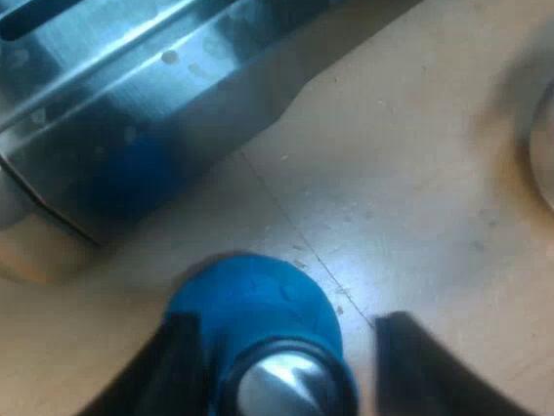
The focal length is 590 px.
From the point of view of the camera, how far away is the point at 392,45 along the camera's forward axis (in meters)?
0.18

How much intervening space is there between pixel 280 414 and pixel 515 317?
10.6cm

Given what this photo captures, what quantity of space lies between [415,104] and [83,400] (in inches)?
4.99

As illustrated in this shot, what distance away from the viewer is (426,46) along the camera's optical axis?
7.15 inches

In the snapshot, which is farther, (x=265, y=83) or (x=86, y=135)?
(x=265, y=83)

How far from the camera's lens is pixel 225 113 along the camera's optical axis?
13.2 centimetres

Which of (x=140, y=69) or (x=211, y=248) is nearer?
(x=140, y=69)

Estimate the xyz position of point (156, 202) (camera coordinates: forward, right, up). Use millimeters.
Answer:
(146, -30, 1)

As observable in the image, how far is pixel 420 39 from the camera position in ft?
0.59

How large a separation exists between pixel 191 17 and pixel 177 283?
7.6 cm

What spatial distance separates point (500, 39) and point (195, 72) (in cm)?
11.1

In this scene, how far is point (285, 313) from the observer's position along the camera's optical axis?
0.401 ft

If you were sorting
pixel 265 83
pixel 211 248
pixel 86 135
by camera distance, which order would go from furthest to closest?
pixel 211 248
pixel 265 83
pixel 86 135

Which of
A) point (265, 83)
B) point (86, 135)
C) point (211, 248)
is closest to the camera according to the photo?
point (86, 135)

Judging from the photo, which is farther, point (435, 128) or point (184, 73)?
point (435, 128)

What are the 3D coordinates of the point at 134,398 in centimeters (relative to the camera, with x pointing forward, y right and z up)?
(8.3, -2.0, -2.7)

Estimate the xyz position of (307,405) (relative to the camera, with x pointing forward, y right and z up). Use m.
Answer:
(0.100, 0.005, -0.034)

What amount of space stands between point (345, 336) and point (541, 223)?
2.76 inches

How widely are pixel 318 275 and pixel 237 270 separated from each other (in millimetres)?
31

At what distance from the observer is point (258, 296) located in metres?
0.13

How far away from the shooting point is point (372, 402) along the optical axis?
16.9 centimetres

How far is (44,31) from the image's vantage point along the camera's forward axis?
11.2cm

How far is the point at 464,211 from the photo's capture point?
7.05 inches
